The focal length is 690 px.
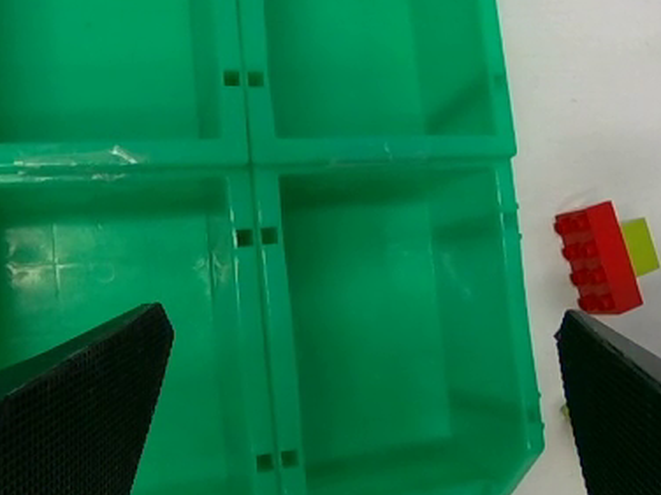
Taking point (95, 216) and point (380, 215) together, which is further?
point (380, 215)

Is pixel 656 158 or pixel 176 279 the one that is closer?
pixel 176 279

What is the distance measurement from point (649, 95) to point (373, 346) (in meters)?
0.249

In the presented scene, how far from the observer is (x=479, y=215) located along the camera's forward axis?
1.068ft

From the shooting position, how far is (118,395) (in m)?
0.129

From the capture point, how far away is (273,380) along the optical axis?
10.82 inches

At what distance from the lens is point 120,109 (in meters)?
0.341

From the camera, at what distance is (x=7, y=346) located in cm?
32.3

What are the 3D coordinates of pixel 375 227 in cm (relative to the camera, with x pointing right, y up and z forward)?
(2.5, 1.1, 37.1)

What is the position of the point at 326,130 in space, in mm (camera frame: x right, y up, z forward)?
(-2, 62, 367)

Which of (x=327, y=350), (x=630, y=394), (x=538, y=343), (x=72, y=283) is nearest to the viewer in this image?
(x=630, y=394)

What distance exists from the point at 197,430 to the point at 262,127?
0.154 metres

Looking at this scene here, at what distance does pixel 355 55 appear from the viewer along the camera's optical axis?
37.6 centimetres

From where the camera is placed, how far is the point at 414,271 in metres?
0.376

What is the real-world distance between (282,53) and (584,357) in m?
0.278

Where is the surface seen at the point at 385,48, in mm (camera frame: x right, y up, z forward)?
(31, 111, 381)

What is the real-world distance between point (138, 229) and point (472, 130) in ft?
0.549

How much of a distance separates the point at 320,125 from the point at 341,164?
89 millimetres

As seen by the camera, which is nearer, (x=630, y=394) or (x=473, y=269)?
(x=630, y=394)

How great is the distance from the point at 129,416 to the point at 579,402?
0.287 feet

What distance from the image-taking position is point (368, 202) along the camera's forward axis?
0.367 meters

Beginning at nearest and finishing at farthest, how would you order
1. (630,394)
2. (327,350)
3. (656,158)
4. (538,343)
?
1. (630,394)
2. (327,350)
3. (538,343)
4. (656,158)

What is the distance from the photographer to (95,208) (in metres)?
0.320
